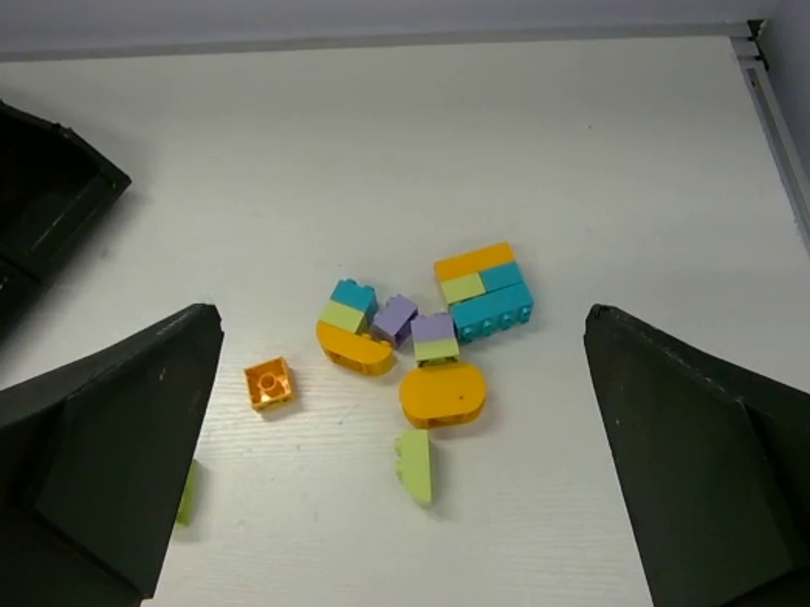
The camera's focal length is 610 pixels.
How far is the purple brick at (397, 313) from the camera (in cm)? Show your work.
Actual span ≈ 3.6 cm
Endpoints: (385, 338), (405, 298)
Apparent span = sqrt((405 - 385)^2 + (338 - 298)^2) = 45 px
Depth = focal length * actual span / apparent span = 610 * 3.6 / 45 = 48.8 cm
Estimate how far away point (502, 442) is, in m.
0.447
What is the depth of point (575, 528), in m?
0.413
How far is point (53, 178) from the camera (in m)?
0.604
